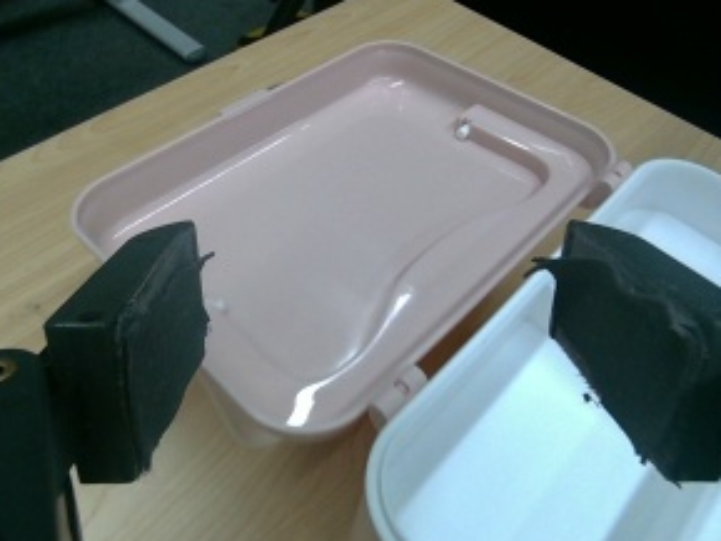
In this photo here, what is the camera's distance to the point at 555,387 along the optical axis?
7.87 inches

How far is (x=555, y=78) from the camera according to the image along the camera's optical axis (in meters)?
0.512

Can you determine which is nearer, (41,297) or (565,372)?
(565,372)

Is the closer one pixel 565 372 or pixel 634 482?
pixel 634 482

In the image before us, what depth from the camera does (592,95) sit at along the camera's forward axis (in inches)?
19.77

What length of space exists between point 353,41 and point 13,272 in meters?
0.357

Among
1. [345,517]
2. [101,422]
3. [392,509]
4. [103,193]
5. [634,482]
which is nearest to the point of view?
[101,422]

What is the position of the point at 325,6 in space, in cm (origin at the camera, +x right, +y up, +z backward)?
(-8.9, 66.9, -136.4)

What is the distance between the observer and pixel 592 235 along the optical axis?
0.331 feet

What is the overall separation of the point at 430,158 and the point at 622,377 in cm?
21.4

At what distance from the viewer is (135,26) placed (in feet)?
5.195

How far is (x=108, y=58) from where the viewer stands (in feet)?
4.892

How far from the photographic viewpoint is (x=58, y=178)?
37.4 centimetres

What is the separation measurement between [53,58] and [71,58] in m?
0.046

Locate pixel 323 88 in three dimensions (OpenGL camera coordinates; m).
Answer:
(-0.021, 0.102, -0.304)

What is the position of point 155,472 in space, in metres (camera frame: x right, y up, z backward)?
(-0.102, -0.101, -0.266)

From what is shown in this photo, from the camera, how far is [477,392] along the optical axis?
190mm

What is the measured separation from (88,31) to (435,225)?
1.683 m

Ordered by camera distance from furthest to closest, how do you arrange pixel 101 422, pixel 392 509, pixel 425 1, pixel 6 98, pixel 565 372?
pixel 6 98 → pixel 425 1 → pixel 565 372 → pixel 392 509 → pixel 101 422

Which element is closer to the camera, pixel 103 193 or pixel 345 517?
pixel 103 193

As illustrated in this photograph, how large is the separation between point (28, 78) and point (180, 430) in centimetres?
150.1

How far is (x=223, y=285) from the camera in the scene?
23.1cm

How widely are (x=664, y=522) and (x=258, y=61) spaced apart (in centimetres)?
44.8
